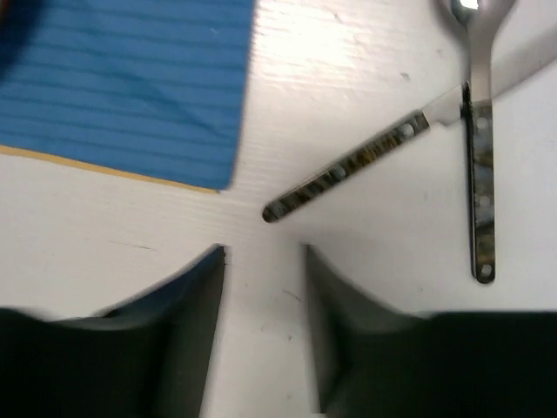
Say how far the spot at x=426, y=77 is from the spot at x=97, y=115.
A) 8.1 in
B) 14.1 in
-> A)
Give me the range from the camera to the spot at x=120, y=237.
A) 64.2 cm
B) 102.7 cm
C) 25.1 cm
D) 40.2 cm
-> C)
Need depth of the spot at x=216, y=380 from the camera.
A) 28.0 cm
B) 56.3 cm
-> A)
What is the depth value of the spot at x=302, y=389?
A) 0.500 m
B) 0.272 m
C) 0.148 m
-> B)
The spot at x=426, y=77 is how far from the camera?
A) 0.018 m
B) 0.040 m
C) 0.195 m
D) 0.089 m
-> C)
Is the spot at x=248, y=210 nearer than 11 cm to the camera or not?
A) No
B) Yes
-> A)
